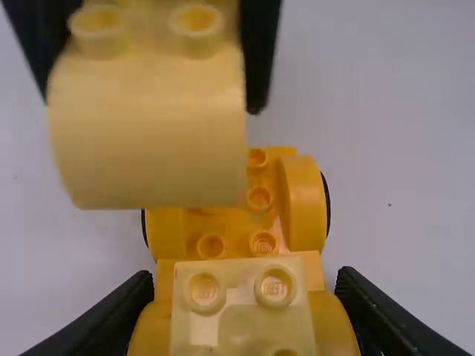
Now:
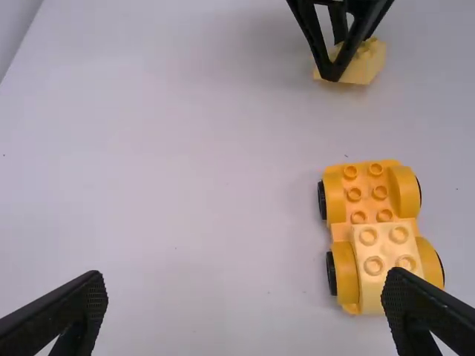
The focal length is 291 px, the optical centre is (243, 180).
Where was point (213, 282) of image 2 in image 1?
out of view
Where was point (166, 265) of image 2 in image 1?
out of view
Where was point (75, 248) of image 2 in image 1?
out of view
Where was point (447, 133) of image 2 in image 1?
[372, 125]
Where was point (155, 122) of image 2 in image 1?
out of view
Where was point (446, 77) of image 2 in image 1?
[370, 57]
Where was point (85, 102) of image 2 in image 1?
out of view
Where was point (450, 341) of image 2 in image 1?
on the gripper
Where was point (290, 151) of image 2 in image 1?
hidden
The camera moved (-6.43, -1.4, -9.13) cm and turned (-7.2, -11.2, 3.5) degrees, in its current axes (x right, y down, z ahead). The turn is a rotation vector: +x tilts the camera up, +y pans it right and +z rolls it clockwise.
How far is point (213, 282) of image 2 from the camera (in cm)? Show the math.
Same point in image 1: out of view, so can't triangulate
Depth by eye: about 20.7 cm
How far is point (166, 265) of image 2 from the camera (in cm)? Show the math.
Same point in image 1: out of view, so can't triangulate
Depth by eye: about 21.9 cm
